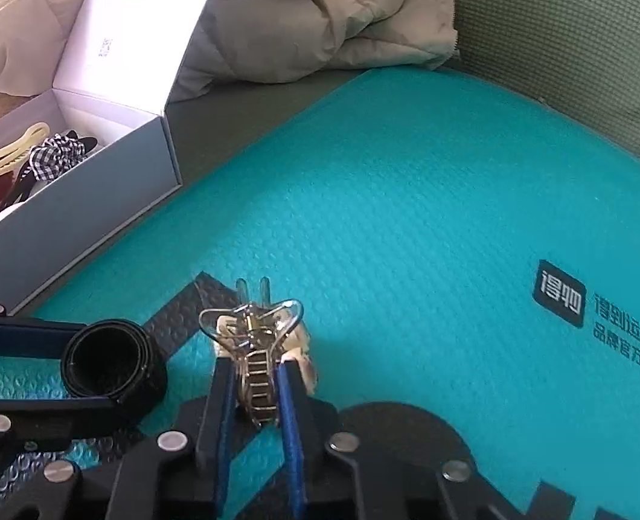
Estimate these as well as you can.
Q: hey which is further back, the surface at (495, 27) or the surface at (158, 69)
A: The surface at (495, 27).
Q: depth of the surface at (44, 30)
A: About 25.1 cm.
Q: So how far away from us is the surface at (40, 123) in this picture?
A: About 26.9 cm.
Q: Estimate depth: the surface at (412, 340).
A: About 17.0 cm.
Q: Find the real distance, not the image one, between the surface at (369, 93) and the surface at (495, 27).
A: About 25.5 cm.
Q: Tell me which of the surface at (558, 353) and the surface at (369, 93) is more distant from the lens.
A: The surface at (369, 93).
